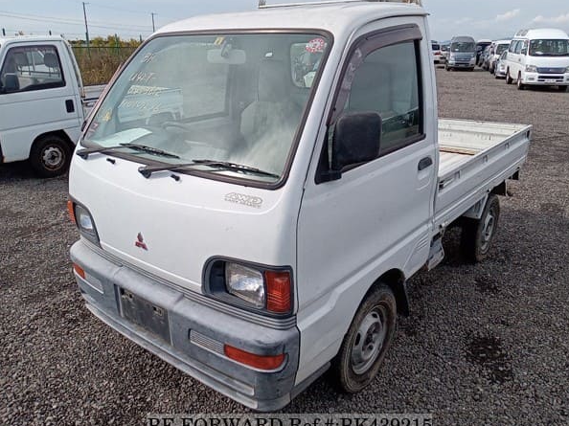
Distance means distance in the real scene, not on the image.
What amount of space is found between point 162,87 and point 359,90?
47.1 inches

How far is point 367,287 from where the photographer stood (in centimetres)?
255

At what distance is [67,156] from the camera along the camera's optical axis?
752 centimetres

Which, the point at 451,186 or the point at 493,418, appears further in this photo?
the point at 451,186

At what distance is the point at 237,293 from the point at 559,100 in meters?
17.3

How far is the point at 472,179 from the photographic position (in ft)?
12.4

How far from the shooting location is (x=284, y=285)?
6.59ft

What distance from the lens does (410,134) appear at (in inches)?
112

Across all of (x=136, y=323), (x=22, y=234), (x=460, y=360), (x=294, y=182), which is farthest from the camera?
(x=22, y=234)

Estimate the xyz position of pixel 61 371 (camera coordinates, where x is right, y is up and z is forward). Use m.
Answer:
(-1.43, -1.02, 3.06)

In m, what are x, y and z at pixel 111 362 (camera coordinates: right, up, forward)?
(-1.14, -0.99, 3.14)

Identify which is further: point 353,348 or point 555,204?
point 555,204

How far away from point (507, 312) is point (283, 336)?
8.13ft

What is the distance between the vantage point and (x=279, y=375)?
209cm

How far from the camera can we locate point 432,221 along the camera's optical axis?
320 centimetres

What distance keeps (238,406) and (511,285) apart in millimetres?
2703

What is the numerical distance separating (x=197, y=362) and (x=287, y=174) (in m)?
1.02

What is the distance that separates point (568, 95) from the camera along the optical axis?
17193 mm

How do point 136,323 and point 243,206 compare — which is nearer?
point 243,206

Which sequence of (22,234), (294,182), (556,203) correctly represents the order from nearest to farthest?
1. (294,182)
2. (22,234)
3. (556,203)

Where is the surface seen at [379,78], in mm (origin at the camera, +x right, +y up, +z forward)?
(527, 742, 2600)

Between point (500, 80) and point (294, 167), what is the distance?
23.7 m

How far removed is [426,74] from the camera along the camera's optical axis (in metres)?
2.92
